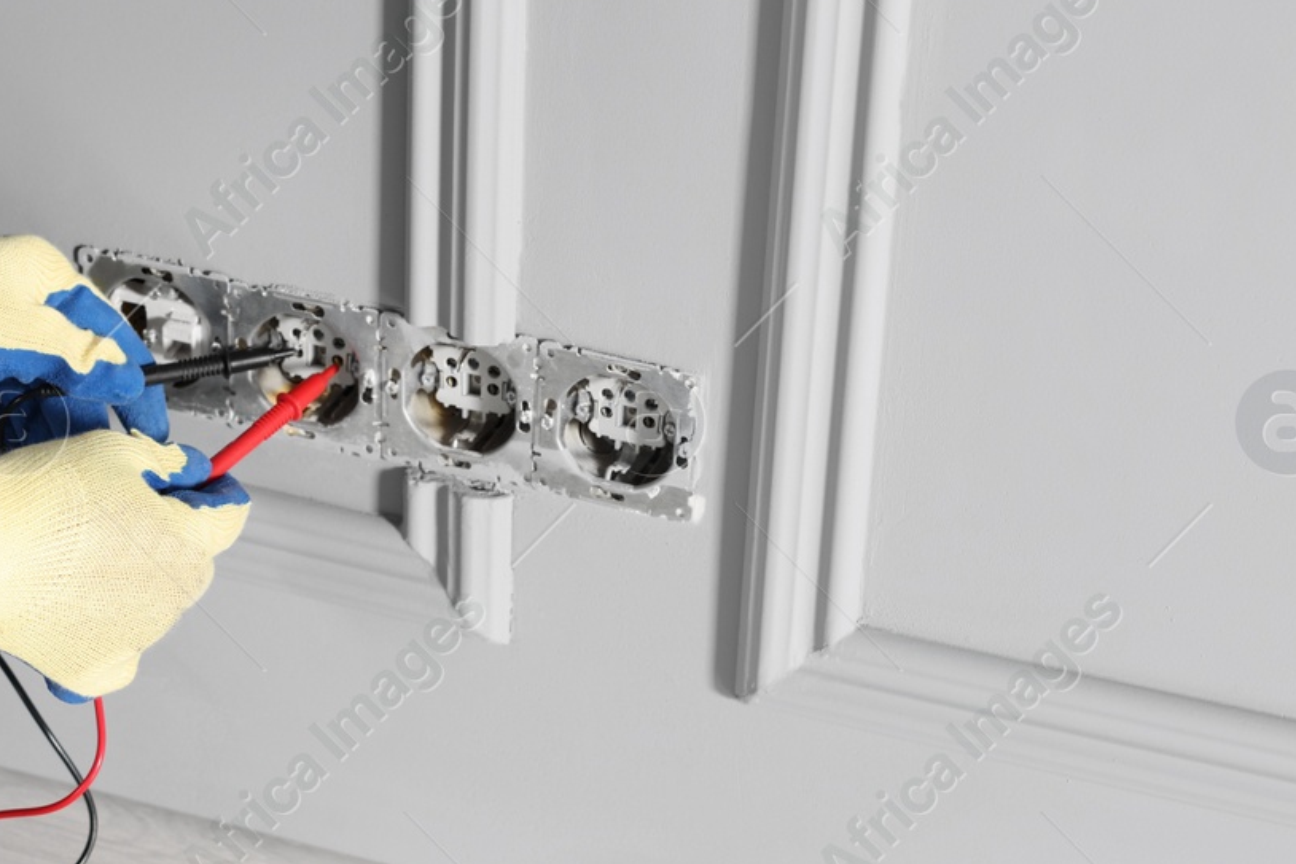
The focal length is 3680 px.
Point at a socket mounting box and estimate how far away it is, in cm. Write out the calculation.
Location: (430, 390)
Opposite edges: (83, 274), (699, 467)
Size in the image = √((699 − 83)² + (467 − 274)²) = 646 px
Actual size ≈ 27.0 cm
Depth = focal length × actual size / size in the image = 3680 × 27.0 / 646 = 153.8 cm
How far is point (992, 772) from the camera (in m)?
1.50
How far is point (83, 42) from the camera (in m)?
1.53
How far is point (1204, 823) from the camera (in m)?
1.46
